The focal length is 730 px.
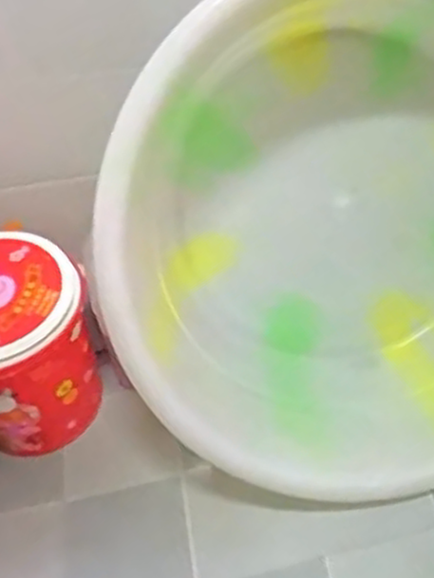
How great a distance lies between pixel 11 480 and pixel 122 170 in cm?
48.3

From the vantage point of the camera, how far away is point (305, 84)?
3.115 ft

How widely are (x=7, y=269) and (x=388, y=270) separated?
0.528 metres

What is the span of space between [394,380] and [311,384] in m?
0.120

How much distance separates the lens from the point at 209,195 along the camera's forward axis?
3.187ft

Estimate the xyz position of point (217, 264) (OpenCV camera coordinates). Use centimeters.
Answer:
(0.2, -3.5, 99.1)

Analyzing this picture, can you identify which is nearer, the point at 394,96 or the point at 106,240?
the point at 106,240

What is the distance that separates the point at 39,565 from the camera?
926mm

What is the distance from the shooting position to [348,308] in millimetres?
1044

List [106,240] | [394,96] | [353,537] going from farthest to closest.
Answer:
[394,96] → [353,537] → [106,240]

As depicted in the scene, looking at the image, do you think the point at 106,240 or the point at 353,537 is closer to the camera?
the point at 106,240

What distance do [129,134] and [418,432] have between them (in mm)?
535

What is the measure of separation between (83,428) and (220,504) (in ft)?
0.749

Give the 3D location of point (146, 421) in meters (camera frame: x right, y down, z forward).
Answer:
(-0.092, 0.179, 1.015)

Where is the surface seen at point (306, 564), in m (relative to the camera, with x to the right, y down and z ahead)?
(0.107, 0.322, 0.861)

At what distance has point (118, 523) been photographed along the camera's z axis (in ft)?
3.055

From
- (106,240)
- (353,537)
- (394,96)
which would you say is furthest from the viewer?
(394,96)

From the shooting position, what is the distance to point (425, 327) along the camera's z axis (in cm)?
102.4

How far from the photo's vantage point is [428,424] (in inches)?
37.58

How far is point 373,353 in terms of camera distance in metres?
1.029

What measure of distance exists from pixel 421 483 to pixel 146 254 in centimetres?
44.6

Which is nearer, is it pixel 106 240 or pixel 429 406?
pixel 106 240

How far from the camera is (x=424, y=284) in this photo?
104.2cm
